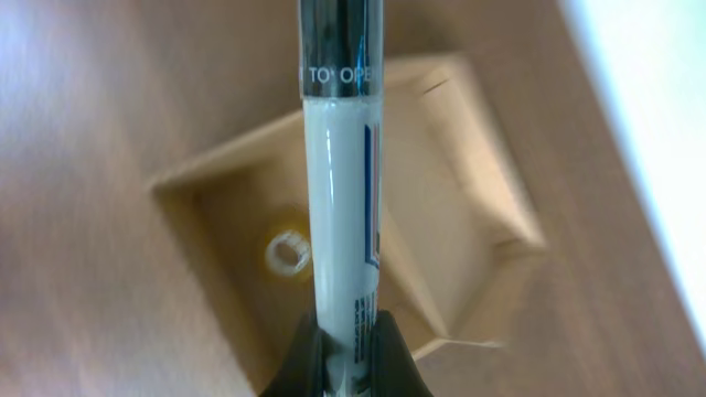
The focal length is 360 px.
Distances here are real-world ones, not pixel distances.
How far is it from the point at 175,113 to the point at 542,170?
14.15 inches

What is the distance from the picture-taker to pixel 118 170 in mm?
312

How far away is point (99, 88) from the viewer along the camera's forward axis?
12.23 inches

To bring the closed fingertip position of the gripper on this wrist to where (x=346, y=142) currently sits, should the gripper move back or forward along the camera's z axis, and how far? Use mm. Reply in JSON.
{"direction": "back", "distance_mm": 30}

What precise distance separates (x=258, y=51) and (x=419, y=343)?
317mm

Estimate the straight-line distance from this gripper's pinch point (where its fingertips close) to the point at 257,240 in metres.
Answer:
0.24

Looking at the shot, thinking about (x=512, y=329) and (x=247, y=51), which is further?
(x=512, y=329)

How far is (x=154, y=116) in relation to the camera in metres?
0.32

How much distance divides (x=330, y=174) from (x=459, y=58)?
33.7 cm

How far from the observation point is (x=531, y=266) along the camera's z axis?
1.189 feet

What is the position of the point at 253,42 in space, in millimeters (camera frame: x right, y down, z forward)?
(-89, -143, 328)

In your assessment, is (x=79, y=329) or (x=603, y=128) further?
(x=603, y=128)

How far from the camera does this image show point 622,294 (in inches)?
14.81

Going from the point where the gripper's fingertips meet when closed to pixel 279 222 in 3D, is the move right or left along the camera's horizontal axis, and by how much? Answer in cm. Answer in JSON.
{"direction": "left", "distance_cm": 6.4}

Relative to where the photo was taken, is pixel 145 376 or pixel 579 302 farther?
pixel 579 302

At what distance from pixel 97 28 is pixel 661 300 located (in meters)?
0.62

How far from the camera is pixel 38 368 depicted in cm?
30.3

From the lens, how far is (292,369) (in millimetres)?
63

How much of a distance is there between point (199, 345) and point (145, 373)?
0.05m

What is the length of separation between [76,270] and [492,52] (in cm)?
43.8

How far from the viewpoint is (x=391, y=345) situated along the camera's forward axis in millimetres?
71

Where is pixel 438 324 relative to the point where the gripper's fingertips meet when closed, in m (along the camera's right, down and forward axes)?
(0.087, 0.090, 0.255)

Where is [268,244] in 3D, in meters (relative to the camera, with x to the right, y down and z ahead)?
(-0.074, 0.043, 0.326)

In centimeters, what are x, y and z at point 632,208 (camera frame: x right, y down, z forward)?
(30.2, 1.3, 37.9)

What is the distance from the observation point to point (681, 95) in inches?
12.95
